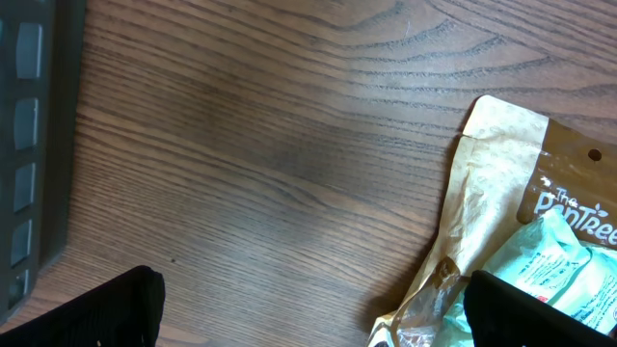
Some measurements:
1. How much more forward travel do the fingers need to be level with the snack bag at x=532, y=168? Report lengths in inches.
approximately 4 in
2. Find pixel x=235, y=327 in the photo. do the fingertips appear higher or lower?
higher
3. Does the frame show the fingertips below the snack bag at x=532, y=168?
yes
